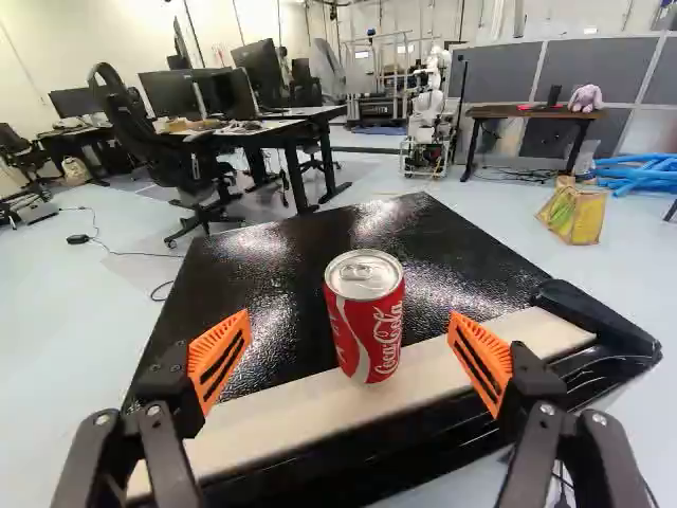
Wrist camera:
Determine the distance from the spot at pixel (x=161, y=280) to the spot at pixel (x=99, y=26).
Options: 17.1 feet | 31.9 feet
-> 17.1 feet
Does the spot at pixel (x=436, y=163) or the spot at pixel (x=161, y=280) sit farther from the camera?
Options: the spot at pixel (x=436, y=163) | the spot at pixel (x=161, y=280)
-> the spot at pixel (x=436, y=163)
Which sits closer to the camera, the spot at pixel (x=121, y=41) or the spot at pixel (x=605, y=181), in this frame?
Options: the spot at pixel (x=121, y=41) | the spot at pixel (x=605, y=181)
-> the spot at pixel (x=605, y=181)
